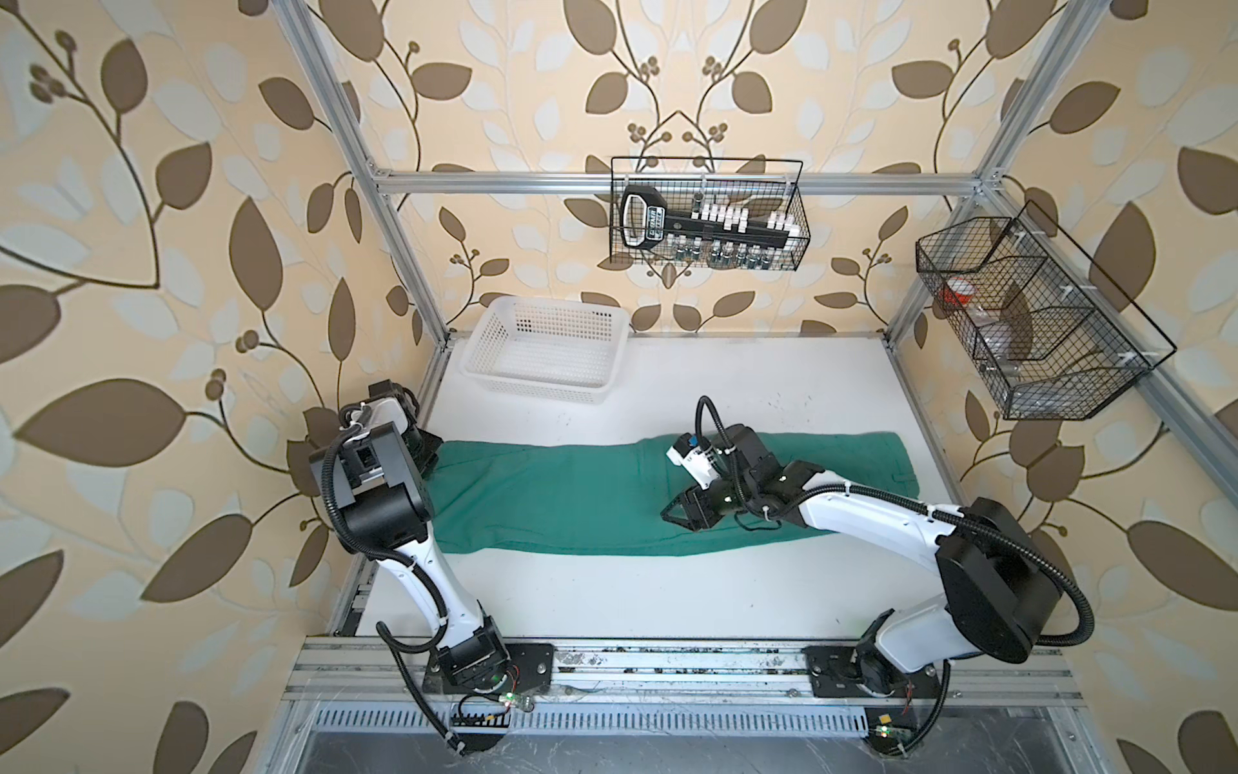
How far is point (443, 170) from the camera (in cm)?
93.9
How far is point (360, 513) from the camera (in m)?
0.523
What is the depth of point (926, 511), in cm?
48.6
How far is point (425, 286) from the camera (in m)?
1.147
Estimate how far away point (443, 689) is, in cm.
73.4
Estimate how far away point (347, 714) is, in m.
0.719
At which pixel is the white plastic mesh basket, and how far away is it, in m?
(569, 351), 1.192 m
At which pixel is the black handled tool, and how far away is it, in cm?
(646, 224), 87.0 cm
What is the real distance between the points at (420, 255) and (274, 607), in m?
0.733
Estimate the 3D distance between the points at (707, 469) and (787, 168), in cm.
60.5
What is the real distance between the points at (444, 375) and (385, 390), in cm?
34.6
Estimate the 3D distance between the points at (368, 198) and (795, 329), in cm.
102.3
